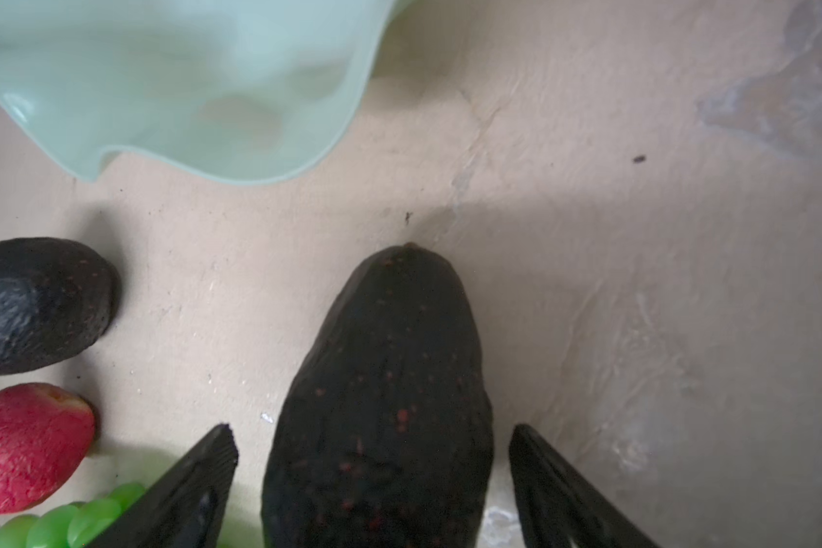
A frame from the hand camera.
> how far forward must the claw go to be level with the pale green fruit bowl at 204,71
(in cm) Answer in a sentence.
I'd say 9.4 cm.
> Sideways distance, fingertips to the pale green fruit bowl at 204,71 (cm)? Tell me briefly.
Roughly 6.8 cm to the left.
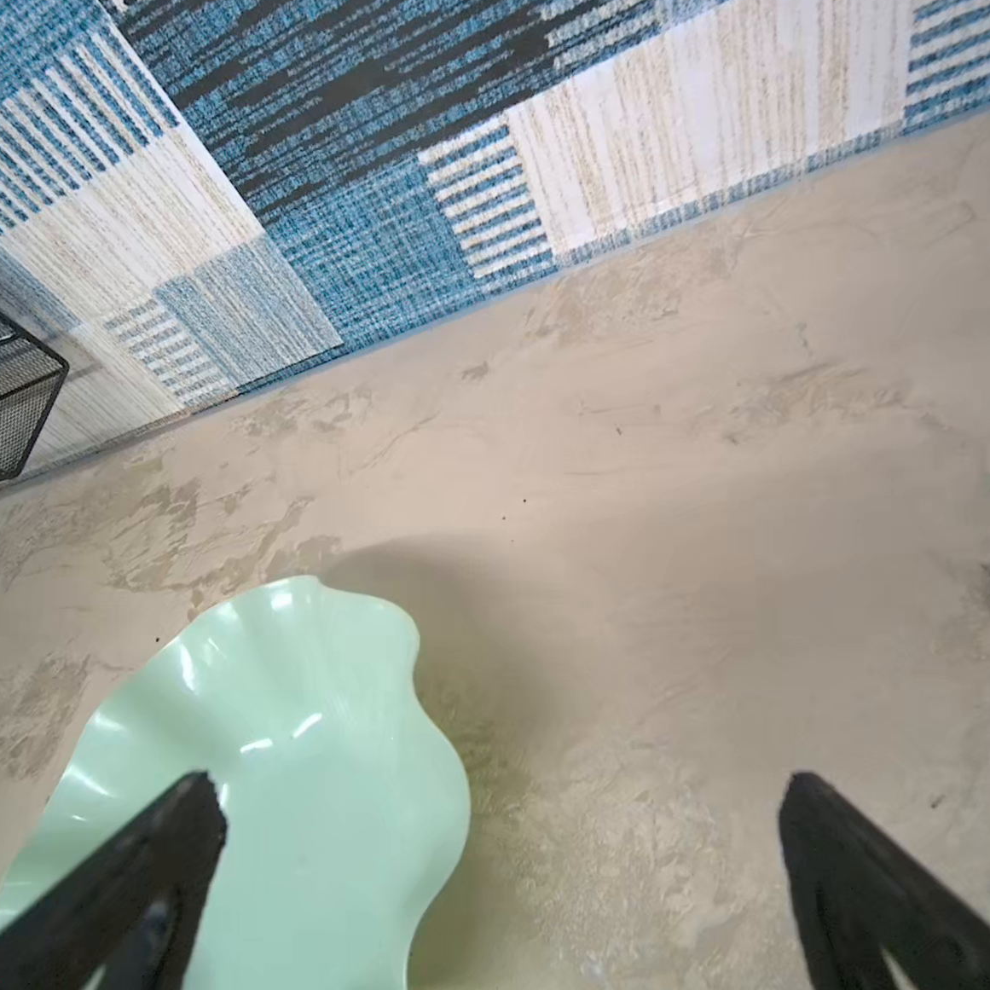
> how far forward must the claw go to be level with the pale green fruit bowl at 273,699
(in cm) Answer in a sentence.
I'd say 16.5 cm.
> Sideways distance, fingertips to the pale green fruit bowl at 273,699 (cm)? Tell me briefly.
Roughly 11.8 cm to the left.
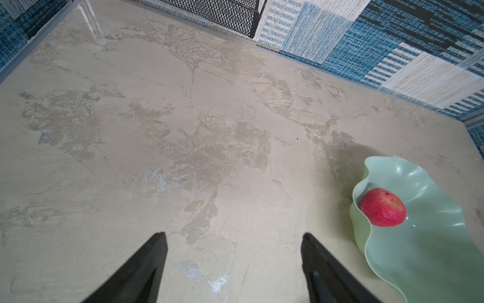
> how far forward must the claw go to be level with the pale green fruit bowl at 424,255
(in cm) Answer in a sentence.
I'd say 11.9 cm.
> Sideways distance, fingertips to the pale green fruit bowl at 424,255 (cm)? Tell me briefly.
Roughly 33.4 cm to the right.
